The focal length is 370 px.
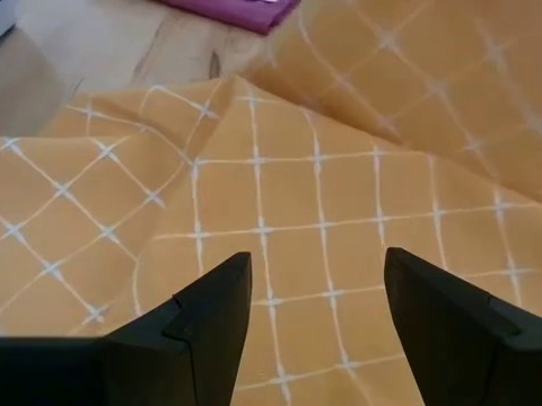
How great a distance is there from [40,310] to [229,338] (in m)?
0.143

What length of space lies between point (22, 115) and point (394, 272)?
28.0 centimetres

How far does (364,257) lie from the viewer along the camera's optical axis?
20.3cm

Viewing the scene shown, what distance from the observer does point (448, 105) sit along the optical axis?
0.718ft

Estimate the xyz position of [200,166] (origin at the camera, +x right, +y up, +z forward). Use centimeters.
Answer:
(-4.5, 2.4, 23.9)

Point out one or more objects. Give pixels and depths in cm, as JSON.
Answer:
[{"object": "cloth", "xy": [317, 192], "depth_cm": 22.9}]

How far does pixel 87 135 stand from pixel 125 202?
7.0cm

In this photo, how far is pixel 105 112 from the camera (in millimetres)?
270

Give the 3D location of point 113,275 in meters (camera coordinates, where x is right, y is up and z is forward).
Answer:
(-0.081, -0.038, 0.191)

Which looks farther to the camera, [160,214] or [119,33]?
[119,33]

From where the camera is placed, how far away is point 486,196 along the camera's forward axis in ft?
0.743

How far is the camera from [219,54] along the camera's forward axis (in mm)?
324

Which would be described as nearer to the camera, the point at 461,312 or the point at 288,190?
the point at 461,312

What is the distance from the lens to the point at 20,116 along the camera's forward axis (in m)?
0.264

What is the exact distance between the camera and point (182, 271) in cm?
19.4

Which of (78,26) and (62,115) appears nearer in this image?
(62,115)

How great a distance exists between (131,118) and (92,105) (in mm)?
34

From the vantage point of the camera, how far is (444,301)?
0.236 feet
